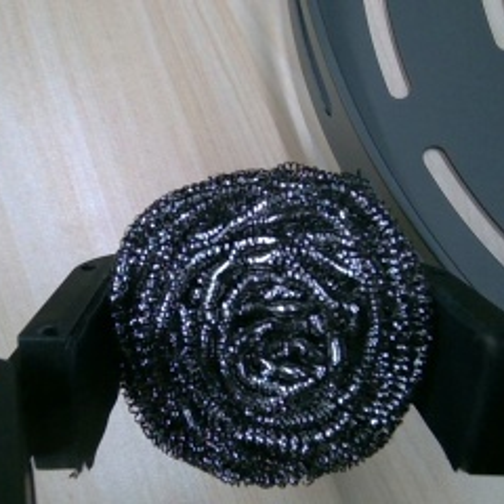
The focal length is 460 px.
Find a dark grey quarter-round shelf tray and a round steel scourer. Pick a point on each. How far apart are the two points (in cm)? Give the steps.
Dark grey quarter-round shelf tray: at (486, 99), depth ≈ 16.2 cm
Round steel scourer: at (269, 297), depth ≈ 6.1 cm
Gap across the image ≈ 10.9 cm
Depth gap = 16.2 − 6.1 = 10.1 cm
Distance = √(gap across the image² + depth gap²) = √(10.9² + 10.1²) = 14.9 cm
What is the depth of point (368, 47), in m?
0.17
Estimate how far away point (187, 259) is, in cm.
6.5
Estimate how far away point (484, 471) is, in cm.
6.8
